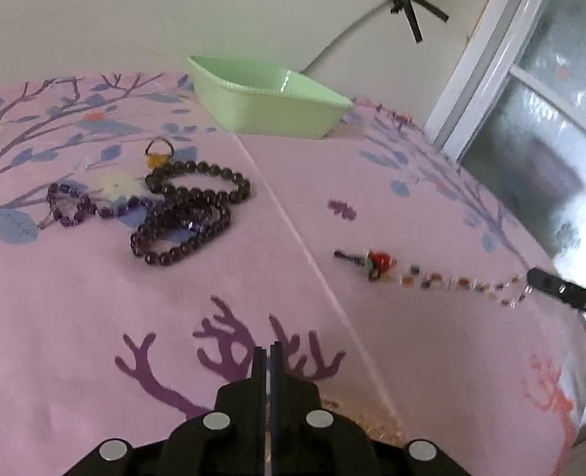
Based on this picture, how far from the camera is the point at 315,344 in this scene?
16.6 cm

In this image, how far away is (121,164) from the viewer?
224mm

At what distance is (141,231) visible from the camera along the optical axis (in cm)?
16.9

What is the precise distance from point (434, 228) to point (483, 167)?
0.46 meters

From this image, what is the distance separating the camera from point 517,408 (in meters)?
0.18

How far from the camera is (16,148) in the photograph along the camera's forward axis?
7.91 inches

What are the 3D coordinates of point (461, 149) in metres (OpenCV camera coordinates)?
(0.387, -0.211, 0.666)

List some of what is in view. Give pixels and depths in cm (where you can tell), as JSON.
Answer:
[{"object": "small gold ring charm", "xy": [158, 153]}, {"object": "green tray", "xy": [270, 100], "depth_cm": 30.5}]

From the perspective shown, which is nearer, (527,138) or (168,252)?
(168,252)

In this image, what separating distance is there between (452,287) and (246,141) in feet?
0.77

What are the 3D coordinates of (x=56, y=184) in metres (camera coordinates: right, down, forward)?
(-0.158, -0.041, 0.180)

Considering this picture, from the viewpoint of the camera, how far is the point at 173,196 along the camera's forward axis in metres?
0.21

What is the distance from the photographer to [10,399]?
0.09 metres

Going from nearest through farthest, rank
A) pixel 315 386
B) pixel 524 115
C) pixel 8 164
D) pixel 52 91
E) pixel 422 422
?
pixel 315 386, pixel 422 422, pixel 8 164, pixel 52 91, pixel 524 115

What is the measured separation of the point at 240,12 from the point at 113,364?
448 mm

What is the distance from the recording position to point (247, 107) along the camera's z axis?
304 mm

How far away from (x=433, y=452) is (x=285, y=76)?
491 millimetres

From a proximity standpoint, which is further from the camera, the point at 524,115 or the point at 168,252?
the point at 524,115
